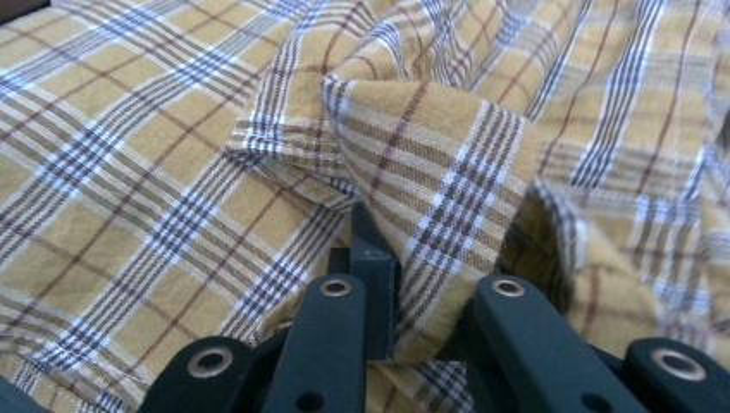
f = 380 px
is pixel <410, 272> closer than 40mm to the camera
nope
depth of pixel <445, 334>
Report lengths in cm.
About 8.6cm.
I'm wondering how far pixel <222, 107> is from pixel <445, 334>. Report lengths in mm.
Estimated: 151mm.
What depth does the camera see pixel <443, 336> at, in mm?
86mm or so.
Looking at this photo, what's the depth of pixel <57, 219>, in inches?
Close to 6.2in.
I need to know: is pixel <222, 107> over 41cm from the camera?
nope
